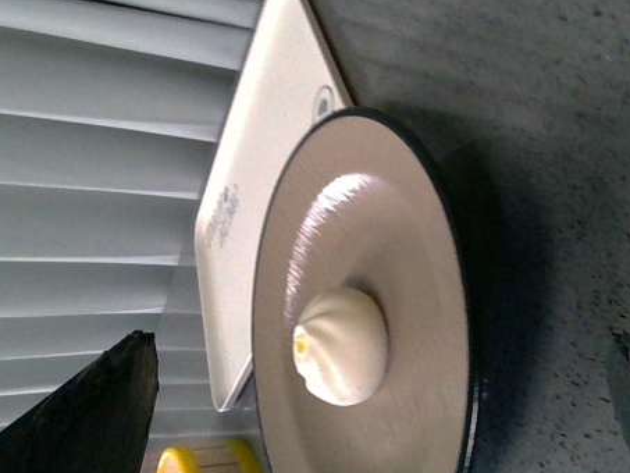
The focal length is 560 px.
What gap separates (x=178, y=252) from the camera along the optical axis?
88.6cm

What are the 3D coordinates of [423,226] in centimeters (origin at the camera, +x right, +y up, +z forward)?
(4.5, 0.4, 22.9)

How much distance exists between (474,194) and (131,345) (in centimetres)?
20.1

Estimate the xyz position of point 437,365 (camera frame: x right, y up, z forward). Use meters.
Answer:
(0.051, -0.053, 0.230)

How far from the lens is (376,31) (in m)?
0.349

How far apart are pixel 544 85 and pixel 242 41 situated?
44.9 centimetres

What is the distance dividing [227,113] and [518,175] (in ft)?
1.485

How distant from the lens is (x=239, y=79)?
1.890 ft

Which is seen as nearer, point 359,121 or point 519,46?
point 519,46

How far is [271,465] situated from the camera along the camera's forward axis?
338 mm

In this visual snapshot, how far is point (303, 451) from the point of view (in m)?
0.326

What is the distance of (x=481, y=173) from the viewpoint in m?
0.254

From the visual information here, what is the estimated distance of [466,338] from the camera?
18.6 cm

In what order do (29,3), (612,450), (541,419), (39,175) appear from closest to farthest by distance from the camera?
(612,450), (541,419), (29,3), (39,175)

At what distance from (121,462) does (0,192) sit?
2.565 ft

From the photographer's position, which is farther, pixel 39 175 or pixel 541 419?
pixel 39 175

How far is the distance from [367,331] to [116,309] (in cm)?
79.5

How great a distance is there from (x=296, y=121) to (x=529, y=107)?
252 mm

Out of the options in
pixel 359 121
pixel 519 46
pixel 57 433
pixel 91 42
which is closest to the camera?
pixel 57 433

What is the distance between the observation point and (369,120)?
25.1cm

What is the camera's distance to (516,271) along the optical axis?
23.1cm

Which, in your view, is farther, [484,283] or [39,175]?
[39,175]

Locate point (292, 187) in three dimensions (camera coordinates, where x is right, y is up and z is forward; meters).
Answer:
(-0.013, 0.030, 0.335)
